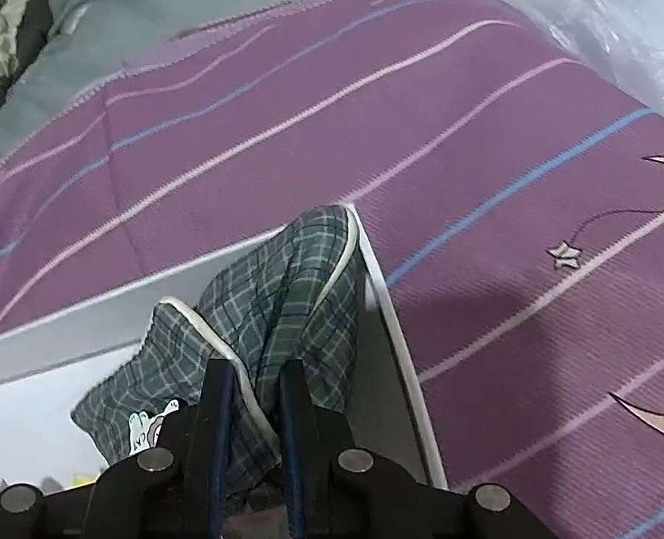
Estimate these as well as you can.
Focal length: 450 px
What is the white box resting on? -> The white box is resting on a purple striped fabric.
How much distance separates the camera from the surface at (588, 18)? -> Roughly 0.209 m.
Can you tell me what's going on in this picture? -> A black two-fingered gripper is at a soft plaid fabric item in a white box, which sits on a purple striped cloth.
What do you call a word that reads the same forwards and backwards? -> A palindrome
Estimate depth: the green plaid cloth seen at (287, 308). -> It's about 0.122 m away.
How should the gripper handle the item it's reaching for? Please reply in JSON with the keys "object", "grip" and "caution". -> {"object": "checked fabric item with pale trim", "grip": "pinch a fold of the fabric between the two fingers", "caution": "lift slowly so it doesn't snag on the side of the box"}
